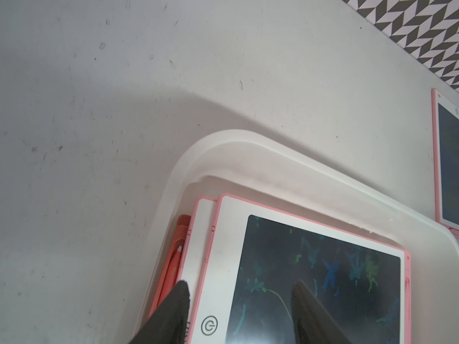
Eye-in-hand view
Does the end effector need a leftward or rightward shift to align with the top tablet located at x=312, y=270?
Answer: Right
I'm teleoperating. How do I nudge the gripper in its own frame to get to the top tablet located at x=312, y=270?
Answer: 8.6 cm to the right / 7.1 cm down / 6.6 cm forward
